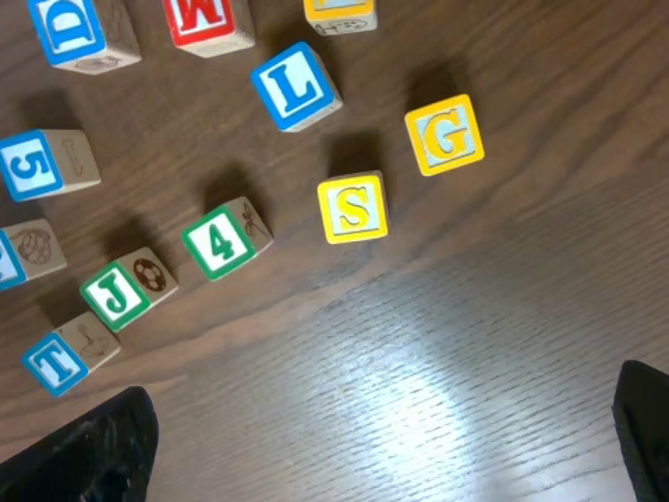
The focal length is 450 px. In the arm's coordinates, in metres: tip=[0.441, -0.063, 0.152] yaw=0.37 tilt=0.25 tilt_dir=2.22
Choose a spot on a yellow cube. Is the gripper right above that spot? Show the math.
Yellow cube: pixel (441, 124)
Going straight down, the gripper lands at: (392, 258)
Offset right in the picture ≈ 0.022 m
Offset up in the picture ≈ 0.070 m
Picture right, in the arm's axes = (cos(yaw), sin(yaw)) = (cos(0.37), sin(0.37)) = (0.932, 0.362)
Picture up, in the arm's axes = (-sin(yaw), cos(yaw)) = (-0.362, 0.932)
Move = offset right × picture right + offset up × picture up = 0.022 × (0.932, 0.362) + 0.070 × (-0.362, 0.932) = (-0.005, 0.073) m
Goal = tip + move = (0.441, -0.063) + (-0.005, 0.073) = (0.436, 0.010) m
Length of the move = √((-0.005)² + 0.073²) = 0.073 m
Lined up (within 0.02 m)? 0.073 ≥ 0.02, so no
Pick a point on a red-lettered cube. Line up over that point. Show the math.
Red-lettered cube: pixel (212, 27)
Going straight down, the gripper lands at: (392, 258)
Offset right in the picture ≈ -0.081 m
Offset up in the picture ≈ 0.111 m
Picture right, in the arm's axes = (cos(yaw), sin(yaw)) = (cos(0.37), sin(0.37)) = (0.932, 0.362)
Picture up, in the arm's axes = (-sin(yaw), cos(yaw)) = (-0.362, 0.932)
Move = offset right × picture right + offset up × picture up = -0.081 × (0.932, 0.362) + 0.111 × (-0.362, 0.932) = (-0.116, 0.074) m
Goal = tip + move = (0.441, -0.063) + (-0.116, 0.074) = (0.325, 0.011) m
Length of the move = √((-0.116)² + 0.074²) = 0.138 m
Lined up before the move (within 0.02 m)? 0.138 ≥ 0.02, so no
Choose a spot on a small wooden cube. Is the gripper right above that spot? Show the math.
Small wooden cube: pixel (227, 239)
Going straight down, the gripper lands at: (392, 258)
Offset right in the picture ≈ -0.081 m
Offset up in the picture ≈ 0.014 m
Picture right, in the arm's axes = (cos(yaw), sin(yaw)) = (cos(0.37), sin(0.37)) = (0.932, 0.362)
Picture up, in the arm's axes = (-sin(yaw), cos(yaw)) = (-0.362, 0.932)
Move = offset right × picture right + offset up × picture up = -0.081 × (0.932, 0.362) + 0.014 × (-0.362, 0.932) = (-0.081, -0.016) m
Goal = tip + move = (0.441, -0.063) + (-0.081, -0.016) = (0.360, -0.079) m
Length of the move = √((-0.081)² + (-0.016)²) = 0.083 m
Lined up (within 0.02 m)? 0.083 ≥ 0.02, so no
